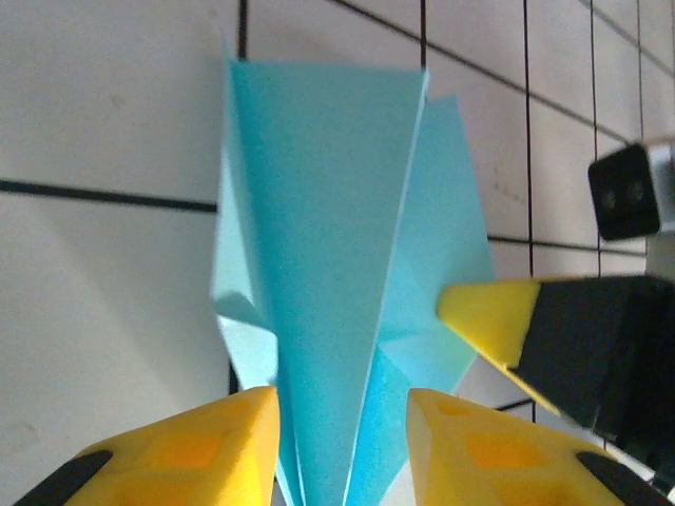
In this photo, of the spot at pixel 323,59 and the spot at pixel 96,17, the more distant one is the spot at pixel 323,59.
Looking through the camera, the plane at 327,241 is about 13.1 centimetres away.
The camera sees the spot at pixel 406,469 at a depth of 19.8 centimetres.
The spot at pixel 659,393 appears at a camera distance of 14.4 centimetres.
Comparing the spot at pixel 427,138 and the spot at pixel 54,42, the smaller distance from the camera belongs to the spot at pixel 54,42.
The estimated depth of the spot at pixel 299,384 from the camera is 13.5 centimetres.
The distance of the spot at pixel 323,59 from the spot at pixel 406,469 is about 19.2 centimetres.
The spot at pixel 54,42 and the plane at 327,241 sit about 10.1 centimetres from each other.
